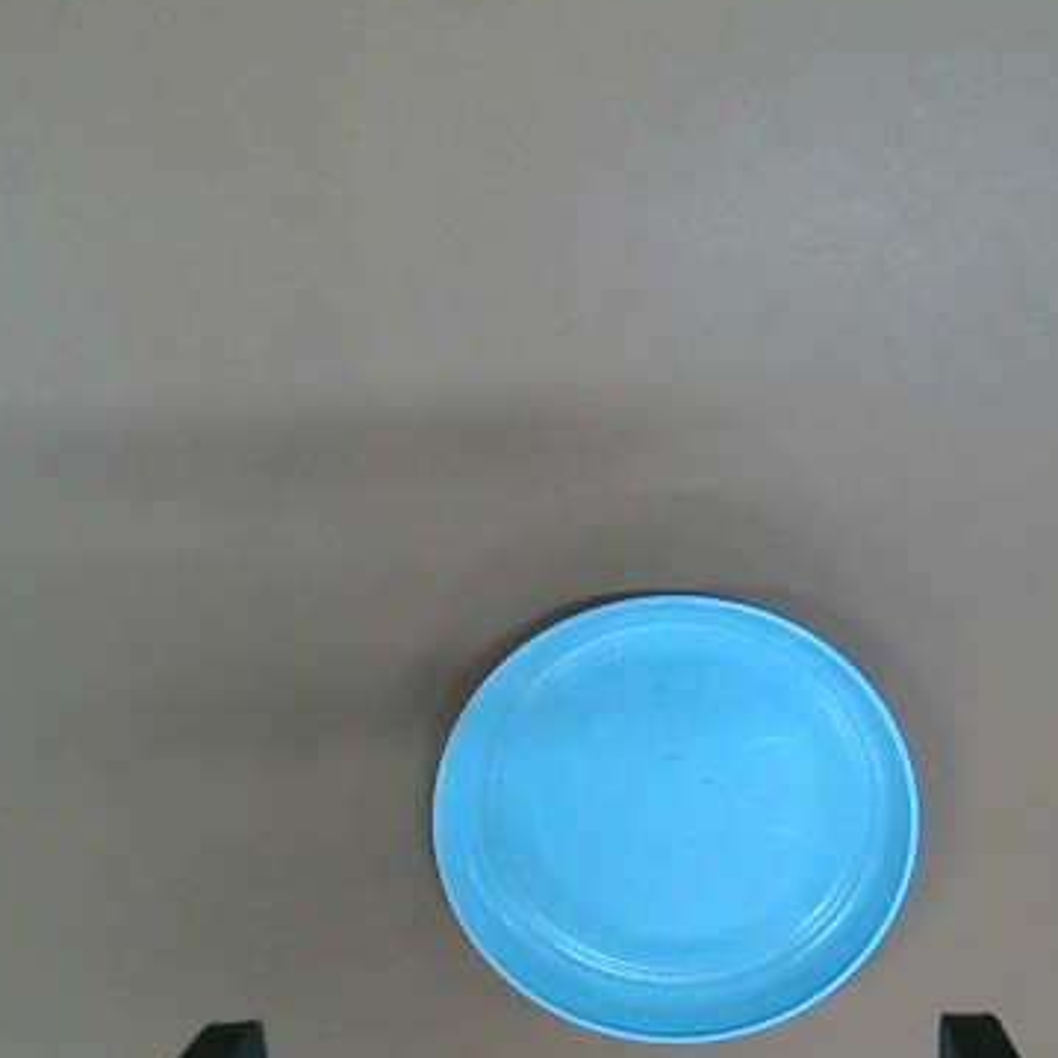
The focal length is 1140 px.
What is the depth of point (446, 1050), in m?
0.517
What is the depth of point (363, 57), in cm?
41.5
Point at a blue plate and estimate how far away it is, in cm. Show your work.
Pixel: (682, 808)
Opposite edges: (434, 819), (918, 819)
Apparent size = 918 − 434 = 484 px
Actual size ≈ 19.7 cm
Depth = focal length × actual size ÷ apparent size = 1140 × 19.7 ÷ 484 = 46.4 cm
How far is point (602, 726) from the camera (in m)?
0.474
